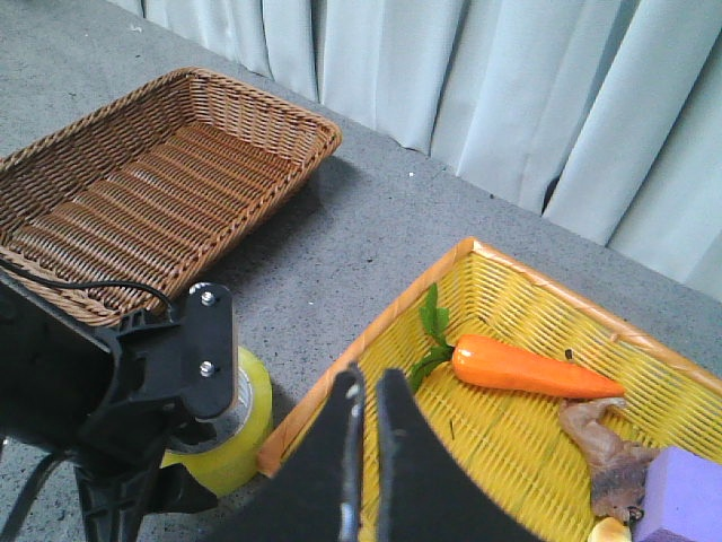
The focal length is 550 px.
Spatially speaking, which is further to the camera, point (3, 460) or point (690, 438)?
point (690, 438)

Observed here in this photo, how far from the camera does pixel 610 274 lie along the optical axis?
592mm

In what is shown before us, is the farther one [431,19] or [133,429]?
[431,19]

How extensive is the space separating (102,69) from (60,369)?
65.9 centimetres

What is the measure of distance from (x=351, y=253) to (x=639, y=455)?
0.31 metres

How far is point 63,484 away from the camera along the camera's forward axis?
39.9cm

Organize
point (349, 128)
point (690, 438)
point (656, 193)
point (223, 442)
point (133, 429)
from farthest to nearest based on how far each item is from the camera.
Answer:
1. point (349, 128)
2. point (656, 193)
3. point (690, 438)
4. point (223, 442)
5. point (133, 429)

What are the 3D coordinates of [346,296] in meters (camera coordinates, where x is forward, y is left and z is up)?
(0.541, 0.018, -0.036)

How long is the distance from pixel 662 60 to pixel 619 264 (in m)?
0.22

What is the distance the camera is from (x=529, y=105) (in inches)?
21.83

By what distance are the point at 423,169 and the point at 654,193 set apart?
0.847 ft

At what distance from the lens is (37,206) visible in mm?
558

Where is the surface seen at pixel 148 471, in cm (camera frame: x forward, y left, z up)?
(28.7, 11.2, -10.9)

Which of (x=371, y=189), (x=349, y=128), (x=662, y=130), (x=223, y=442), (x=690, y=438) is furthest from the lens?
(x=349, y=128)

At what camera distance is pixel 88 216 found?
0.57 m

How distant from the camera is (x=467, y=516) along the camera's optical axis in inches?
2.58

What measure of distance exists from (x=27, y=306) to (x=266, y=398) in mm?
198

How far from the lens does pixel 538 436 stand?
17.71 inches

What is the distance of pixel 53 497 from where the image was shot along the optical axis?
39.3 centimetres

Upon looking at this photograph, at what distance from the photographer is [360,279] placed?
0.56 meters

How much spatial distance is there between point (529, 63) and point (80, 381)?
463 mm

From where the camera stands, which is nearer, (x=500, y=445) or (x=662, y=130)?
(x=500, y=445)

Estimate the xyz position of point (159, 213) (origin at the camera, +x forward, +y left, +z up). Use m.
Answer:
(0.576, 0.214, 0.047)
